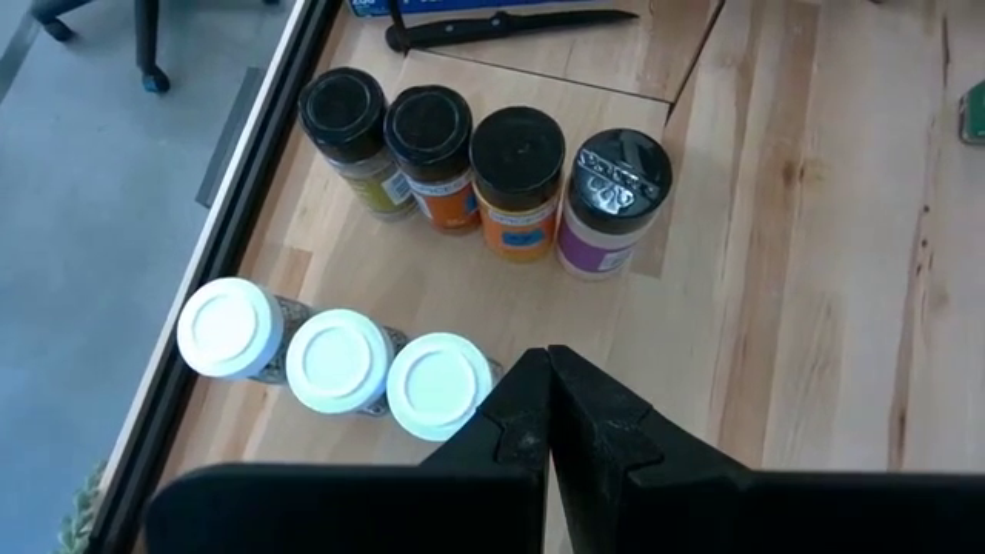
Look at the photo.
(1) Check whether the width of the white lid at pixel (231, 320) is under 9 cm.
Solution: yes
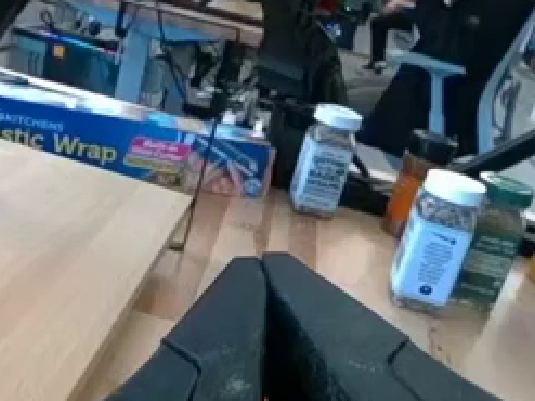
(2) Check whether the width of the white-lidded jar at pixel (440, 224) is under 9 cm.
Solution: yes
